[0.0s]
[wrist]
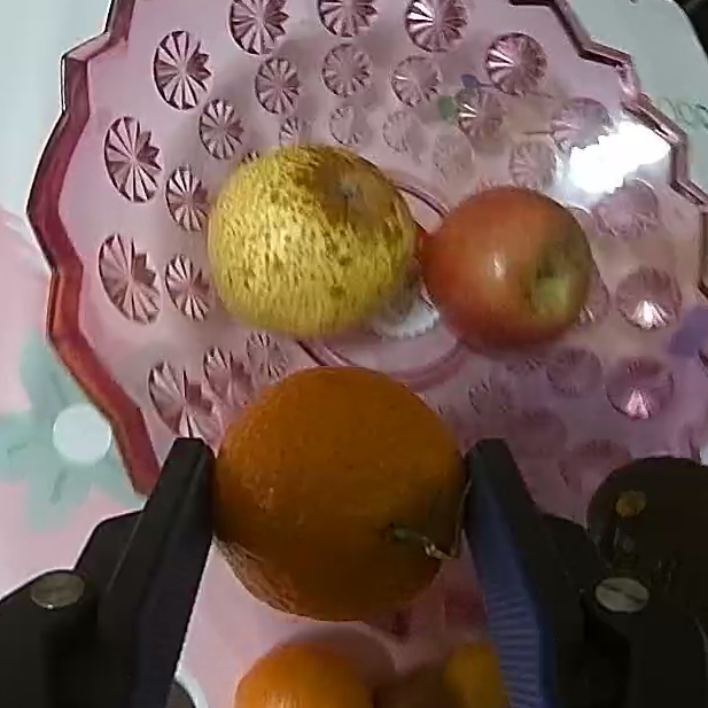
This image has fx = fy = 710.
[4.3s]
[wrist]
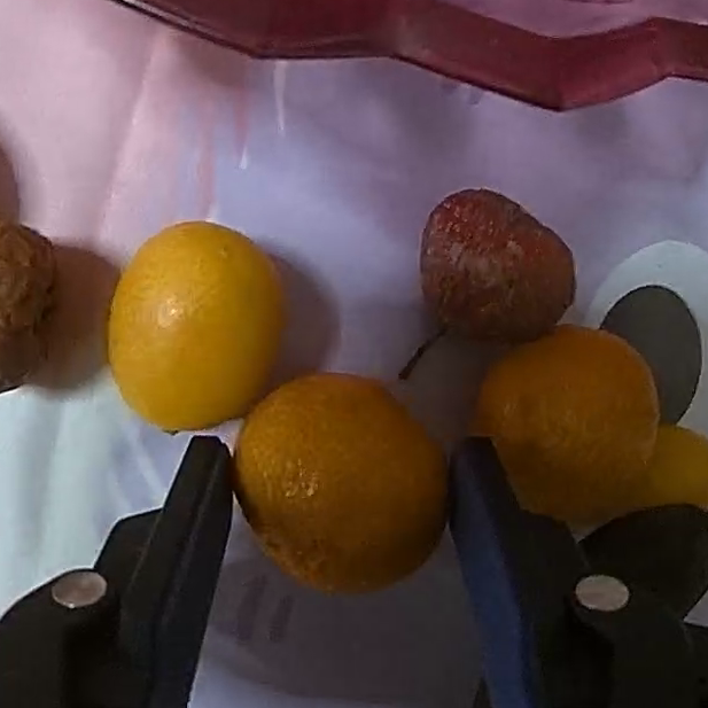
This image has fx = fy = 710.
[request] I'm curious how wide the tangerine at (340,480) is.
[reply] 0.035 m
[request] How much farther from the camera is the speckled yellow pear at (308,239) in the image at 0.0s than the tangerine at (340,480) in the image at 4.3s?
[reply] 0.111 m
